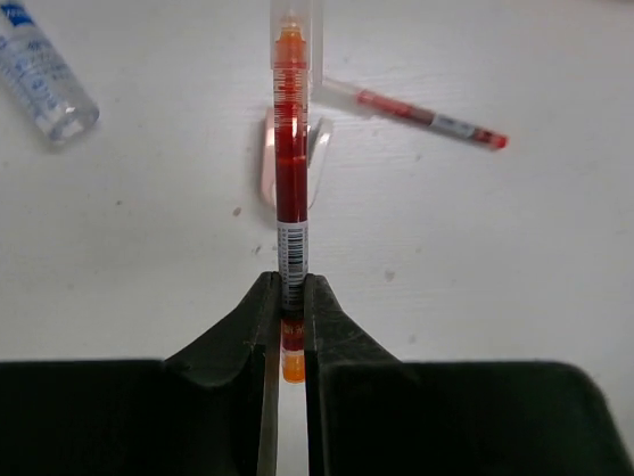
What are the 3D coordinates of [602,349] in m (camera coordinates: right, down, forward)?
(0.212, 0.082, 0.329)

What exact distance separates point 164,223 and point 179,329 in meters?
0.064

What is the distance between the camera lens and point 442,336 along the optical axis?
0.992 feet

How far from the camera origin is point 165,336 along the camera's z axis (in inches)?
10.42

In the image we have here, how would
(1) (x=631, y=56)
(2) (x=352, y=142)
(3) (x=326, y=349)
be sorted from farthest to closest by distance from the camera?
(1) (x=631, y=56)
(2) (x=352, y=142)
(3) (x=326, y=349)

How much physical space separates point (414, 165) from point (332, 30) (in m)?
0.106

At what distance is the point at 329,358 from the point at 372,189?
0.227 meters

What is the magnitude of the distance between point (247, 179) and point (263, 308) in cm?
18.1

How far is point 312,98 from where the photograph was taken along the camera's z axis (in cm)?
29.0

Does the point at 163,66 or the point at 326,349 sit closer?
the point at 326,349

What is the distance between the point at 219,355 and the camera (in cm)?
8.1

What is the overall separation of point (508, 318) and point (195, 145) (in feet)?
0.793

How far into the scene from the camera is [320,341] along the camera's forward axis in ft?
0.290

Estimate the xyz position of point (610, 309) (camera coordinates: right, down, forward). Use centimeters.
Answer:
(22.0, 5.3, 33.2)

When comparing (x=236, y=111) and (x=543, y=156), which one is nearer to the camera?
(x=236, y=111)

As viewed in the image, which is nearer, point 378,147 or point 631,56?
point 378,147

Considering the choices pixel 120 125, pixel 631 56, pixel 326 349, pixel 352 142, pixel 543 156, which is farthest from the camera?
pixel 631 56

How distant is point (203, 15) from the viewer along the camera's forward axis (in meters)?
0.277

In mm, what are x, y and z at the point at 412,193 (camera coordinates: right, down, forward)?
(65, -30, 302)

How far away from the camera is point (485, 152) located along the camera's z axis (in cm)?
31.5

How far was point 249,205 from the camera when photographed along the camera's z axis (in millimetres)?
278

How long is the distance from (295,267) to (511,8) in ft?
0.978

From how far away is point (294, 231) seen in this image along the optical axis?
13.6 centimetres
